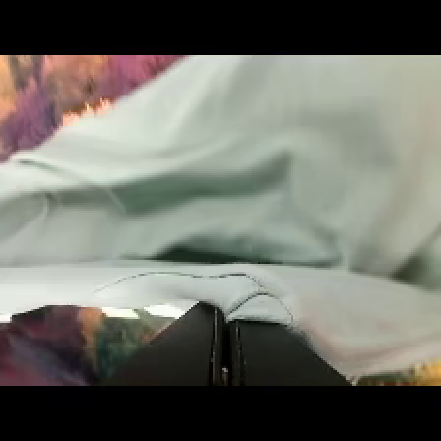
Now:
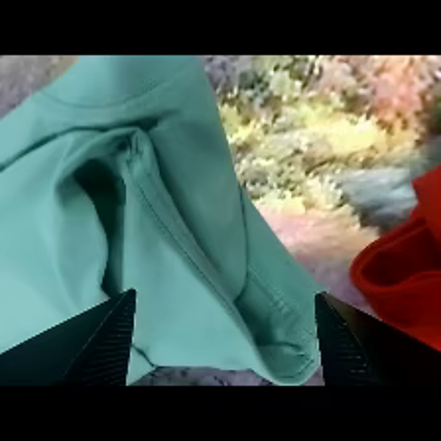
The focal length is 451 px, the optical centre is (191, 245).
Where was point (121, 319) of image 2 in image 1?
on the gripper
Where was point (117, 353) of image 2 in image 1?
on the gripper
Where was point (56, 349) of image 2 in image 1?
on the gripper
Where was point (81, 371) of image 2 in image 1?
on the gripper
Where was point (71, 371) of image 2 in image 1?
on the gripper
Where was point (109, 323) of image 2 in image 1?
on the gripper
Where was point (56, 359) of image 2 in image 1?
on the gripper
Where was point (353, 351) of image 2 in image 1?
on the gripper
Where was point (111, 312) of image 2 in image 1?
on the gripper
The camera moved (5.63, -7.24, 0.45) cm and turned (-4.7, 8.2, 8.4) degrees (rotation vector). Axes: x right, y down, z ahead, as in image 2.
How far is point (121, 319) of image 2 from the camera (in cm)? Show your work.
In image 1: it moves with the camera, so can't triangulate
Estimated depth ≈ 14.8 cm
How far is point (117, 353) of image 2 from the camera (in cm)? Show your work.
In image 1: it moves with the camera, so can't triangulate
Estimated depth ≈ 14.7 cm
